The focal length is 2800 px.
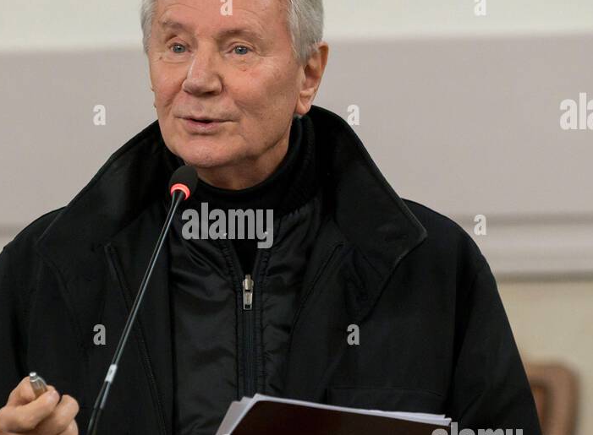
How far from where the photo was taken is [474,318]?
16.1 feet

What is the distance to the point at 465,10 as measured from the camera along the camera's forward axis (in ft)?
25.5

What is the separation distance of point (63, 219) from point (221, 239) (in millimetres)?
279

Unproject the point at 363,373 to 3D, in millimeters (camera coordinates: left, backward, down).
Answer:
(-113, -4715, 264)

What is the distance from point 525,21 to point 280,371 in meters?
3.19

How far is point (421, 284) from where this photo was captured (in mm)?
4884

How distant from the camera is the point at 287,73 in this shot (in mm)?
5030

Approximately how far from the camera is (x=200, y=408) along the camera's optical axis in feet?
15.2

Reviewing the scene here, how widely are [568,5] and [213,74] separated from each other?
307 centimetres

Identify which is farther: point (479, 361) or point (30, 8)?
point (30, 8)

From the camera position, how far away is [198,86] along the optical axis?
479 cm

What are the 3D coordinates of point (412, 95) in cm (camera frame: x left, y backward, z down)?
(-32, -769, -33)

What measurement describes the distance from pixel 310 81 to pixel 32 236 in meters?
0.62

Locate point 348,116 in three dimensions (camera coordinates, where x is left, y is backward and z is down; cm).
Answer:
(-14, -766, -28)

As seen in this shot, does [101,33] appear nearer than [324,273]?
No

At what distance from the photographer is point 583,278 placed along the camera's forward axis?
7.58 metres

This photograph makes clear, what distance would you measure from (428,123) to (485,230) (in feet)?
1.13

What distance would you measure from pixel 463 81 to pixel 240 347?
122 inches

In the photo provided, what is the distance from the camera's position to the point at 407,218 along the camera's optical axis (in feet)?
15.8

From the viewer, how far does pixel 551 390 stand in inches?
290

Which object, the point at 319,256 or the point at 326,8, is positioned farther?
the point at 326,8
